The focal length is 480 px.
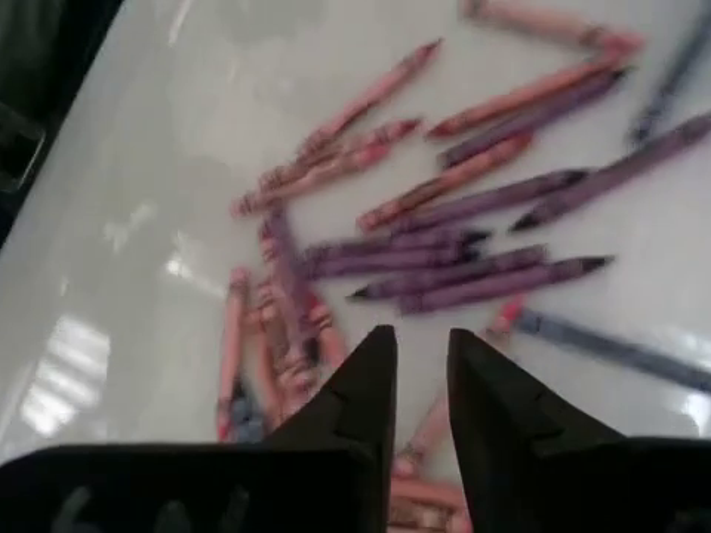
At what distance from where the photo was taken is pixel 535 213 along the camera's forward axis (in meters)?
0.208

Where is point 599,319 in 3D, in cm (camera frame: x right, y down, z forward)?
(9.9, 2.1, 19.0)

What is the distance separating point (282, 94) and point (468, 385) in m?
0.253

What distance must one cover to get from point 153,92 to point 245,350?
20.5 centimetres

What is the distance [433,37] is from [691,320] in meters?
0.190

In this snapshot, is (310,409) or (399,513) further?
(399,513)

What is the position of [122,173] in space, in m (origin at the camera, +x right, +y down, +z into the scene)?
(-0.151, -0.060, 0.313)

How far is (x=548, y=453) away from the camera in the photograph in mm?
55

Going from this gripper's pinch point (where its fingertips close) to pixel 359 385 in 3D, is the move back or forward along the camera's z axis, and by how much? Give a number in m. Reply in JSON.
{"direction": "back", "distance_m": 0.034}

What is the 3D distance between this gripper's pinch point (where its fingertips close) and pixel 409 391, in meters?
0.105

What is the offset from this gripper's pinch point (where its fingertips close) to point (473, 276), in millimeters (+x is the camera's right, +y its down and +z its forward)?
(39, -15, 102)

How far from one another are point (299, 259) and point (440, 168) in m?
0.084

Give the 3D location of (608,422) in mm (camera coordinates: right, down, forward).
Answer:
(96, 59, 177)

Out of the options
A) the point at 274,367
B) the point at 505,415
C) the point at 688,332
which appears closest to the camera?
the point at 505,415

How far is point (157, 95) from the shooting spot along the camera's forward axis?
0.329 meters

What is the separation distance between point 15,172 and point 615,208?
380mm

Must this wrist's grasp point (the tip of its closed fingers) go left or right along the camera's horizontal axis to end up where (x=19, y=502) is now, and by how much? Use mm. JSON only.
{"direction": "left", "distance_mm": 39}

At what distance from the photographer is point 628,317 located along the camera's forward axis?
0.186 meters

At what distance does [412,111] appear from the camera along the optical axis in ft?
0.829

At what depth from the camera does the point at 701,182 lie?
192mm

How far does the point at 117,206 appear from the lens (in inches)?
11.99

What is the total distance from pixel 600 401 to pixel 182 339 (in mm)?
198

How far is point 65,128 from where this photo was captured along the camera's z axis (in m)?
0.349

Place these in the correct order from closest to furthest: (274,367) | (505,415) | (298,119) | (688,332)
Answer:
(505,415) → (688,332) → (274,367) → (298,119)

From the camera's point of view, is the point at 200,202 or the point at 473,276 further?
the point at 200,202

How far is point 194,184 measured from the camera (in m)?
0.289

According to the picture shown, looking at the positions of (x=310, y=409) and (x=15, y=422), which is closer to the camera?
(x=310, y=409)
